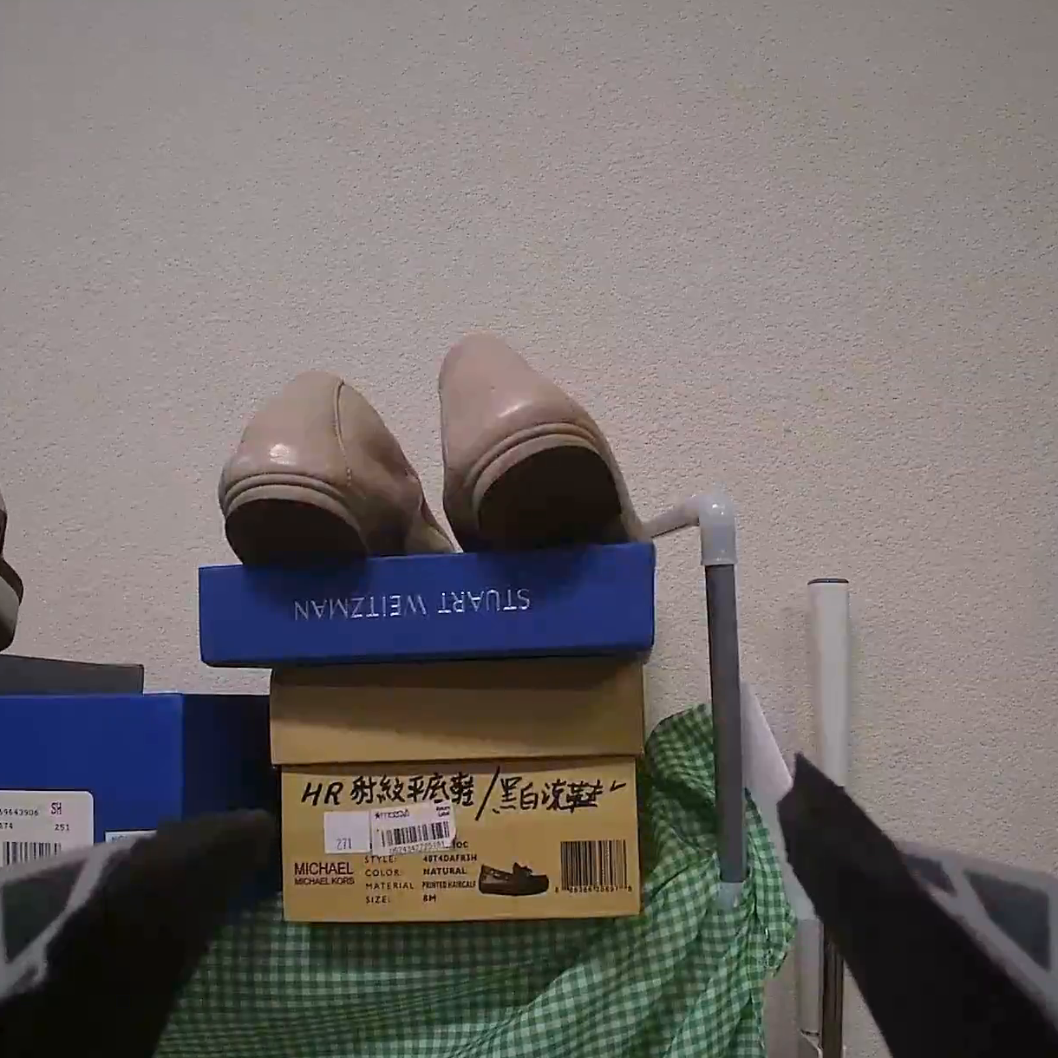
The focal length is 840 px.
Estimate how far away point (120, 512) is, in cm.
66.1
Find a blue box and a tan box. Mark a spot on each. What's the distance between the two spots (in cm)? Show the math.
Blue box: pixel (544, 598), depth ≈ 29.1 cm
Tan box: pixel (536, 838), depth ≈ 32.4 cm
Offset across the image ≈ 9.3 cm
Depth offset = 32.4 − 29.1 = 3.3 cm
Straight-line distance = √(offset across the image² + depth offset²) = √(9.3² + 3.3²) = 9.9 cm
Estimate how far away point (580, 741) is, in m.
0.322
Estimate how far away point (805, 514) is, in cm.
66.6
